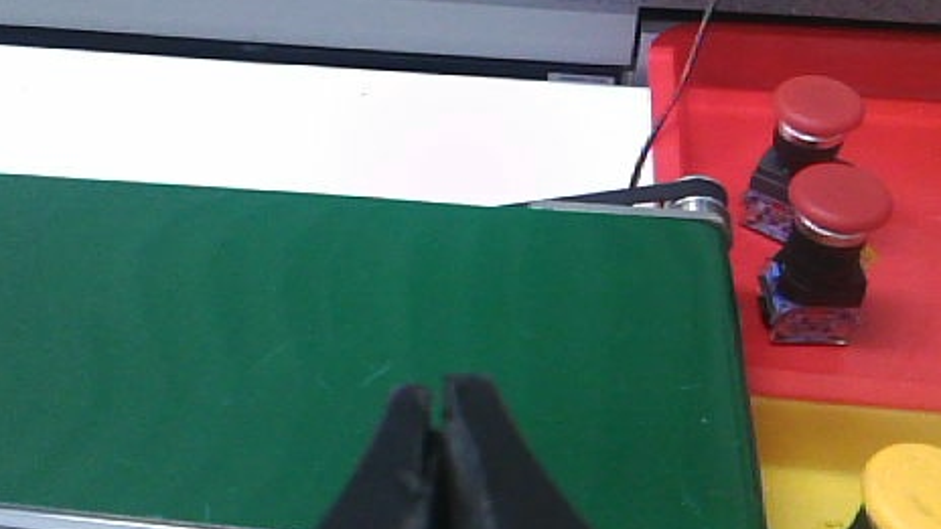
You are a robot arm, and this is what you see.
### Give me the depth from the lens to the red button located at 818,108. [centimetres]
43.3 cm.

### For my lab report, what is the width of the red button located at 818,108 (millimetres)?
36 mm.

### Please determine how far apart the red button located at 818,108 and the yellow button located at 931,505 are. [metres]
0.190 m.

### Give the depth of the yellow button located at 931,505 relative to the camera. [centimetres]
29.2 cm.

